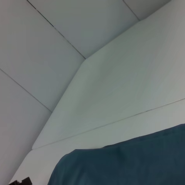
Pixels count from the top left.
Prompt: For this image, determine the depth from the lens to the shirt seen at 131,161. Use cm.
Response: 43.4 cm

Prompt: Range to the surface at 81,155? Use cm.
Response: 58.6 cm

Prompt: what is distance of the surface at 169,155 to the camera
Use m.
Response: 0.378 m

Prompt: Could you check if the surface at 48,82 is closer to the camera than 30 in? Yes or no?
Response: No

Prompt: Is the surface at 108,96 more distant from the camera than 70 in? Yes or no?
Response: No

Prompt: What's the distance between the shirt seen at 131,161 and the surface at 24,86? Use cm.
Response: 73.8 cm

